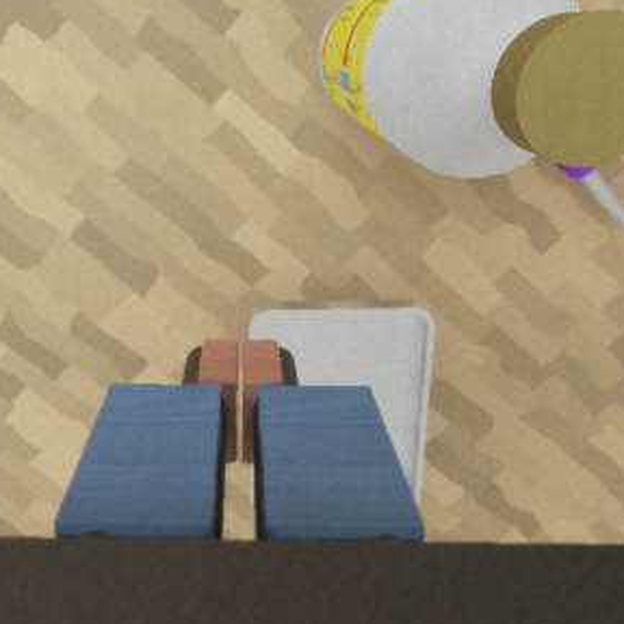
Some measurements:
The distance between the lens and the tray @ (362, 356) is 366 mm.
The distance between the lens and the bottle @ (453, 53) is 150 mm.
The distance between the lens and the spot at pixel (373, 213) is 334 mm.
